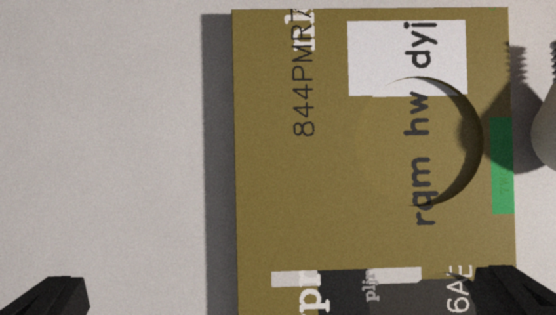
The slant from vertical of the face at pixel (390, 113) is 90 degrees.
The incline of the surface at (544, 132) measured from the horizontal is 78 degrees.
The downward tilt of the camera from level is 87 degrees.
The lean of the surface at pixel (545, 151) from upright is 7 degrees.
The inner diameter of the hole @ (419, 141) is 5 centimeters.
